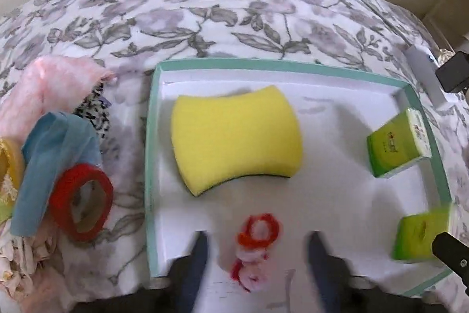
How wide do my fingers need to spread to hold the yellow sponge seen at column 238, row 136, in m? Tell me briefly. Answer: 0.064 m, roughly.
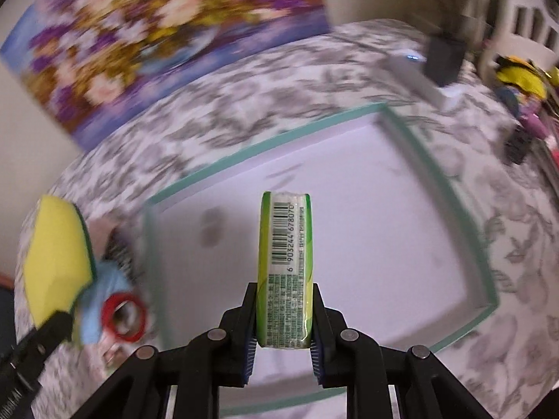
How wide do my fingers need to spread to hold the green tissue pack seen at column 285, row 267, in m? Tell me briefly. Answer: 0.020 m, roughly.
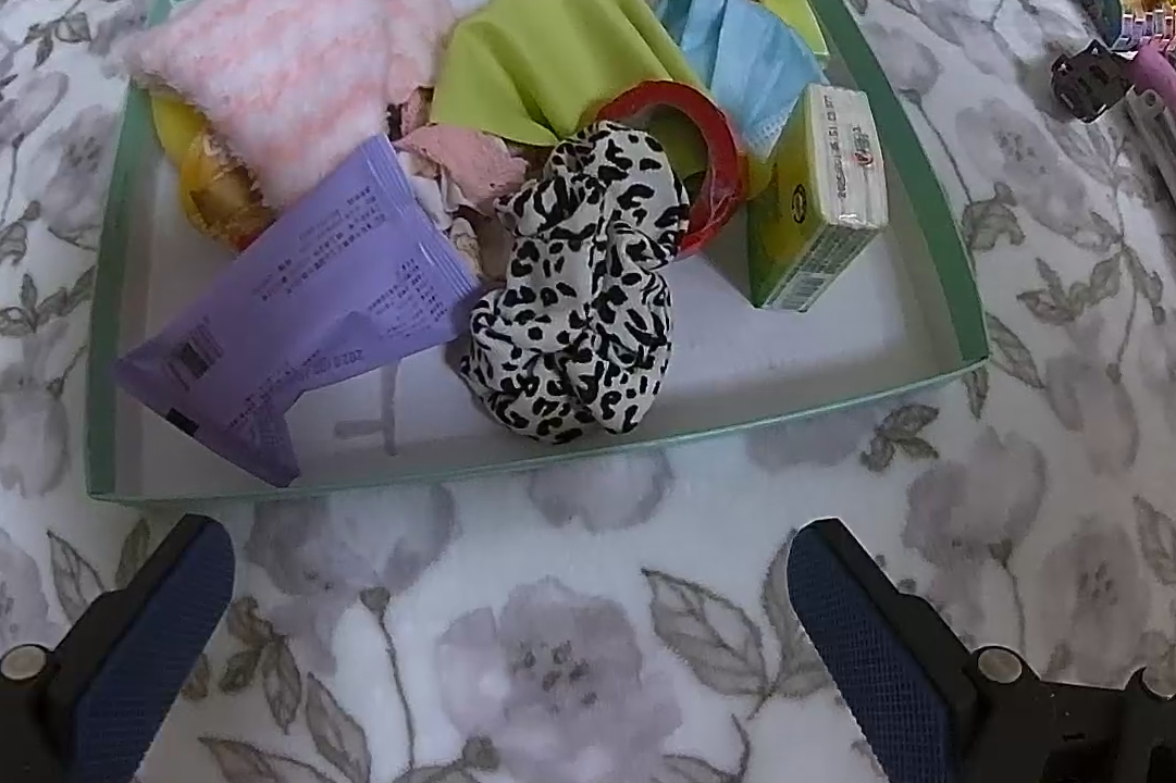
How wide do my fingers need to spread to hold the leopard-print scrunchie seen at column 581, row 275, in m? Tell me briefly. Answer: 0.048 m, roughly.
